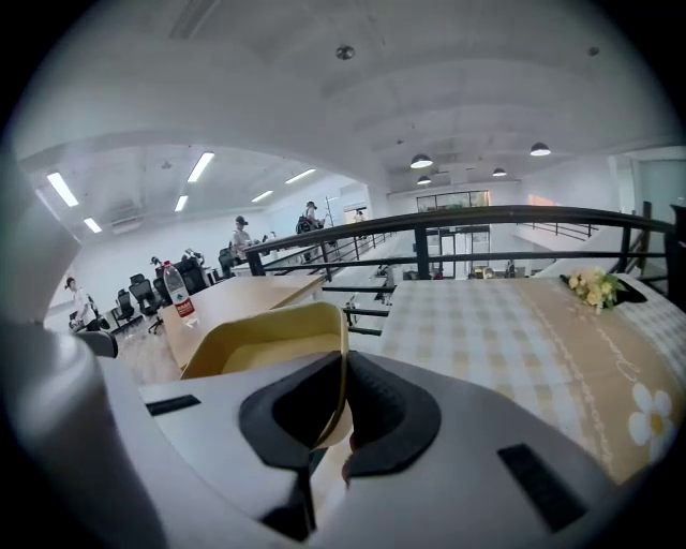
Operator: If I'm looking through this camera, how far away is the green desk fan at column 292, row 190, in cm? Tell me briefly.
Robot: The camera can't see the green desk fan from here.
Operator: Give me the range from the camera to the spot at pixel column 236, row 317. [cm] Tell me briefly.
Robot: The spot at pixel column 236, row 317 sits about 59.9 cm away.
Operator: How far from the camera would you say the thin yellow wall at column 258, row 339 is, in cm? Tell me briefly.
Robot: It's about 15.6 cm away.
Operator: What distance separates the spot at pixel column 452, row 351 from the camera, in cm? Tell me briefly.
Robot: It's 26.8 cm away.
